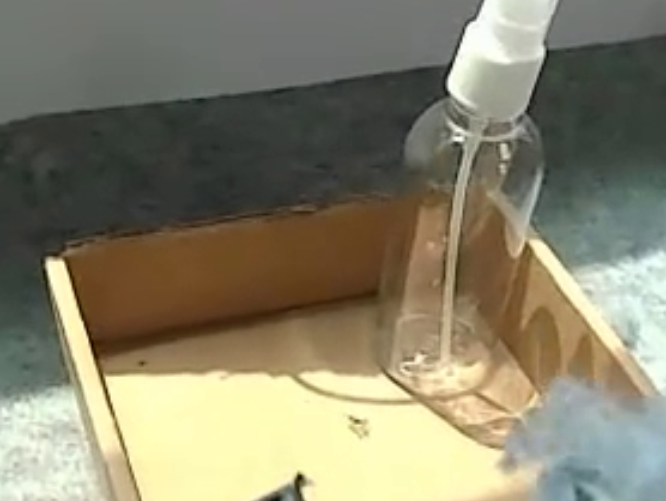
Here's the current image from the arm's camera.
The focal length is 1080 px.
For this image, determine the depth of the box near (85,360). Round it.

approx. 12 in

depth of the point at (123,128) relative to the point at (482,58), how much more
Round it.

approx. 6 in

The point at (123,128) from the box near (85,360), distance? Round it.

approx. 7 in

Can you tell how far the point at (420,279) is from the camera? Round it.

approx. 13 in

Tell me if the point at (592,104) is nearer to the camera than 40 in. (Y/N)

Y

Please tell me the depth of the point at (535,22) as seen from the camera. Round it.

approx. 11 in

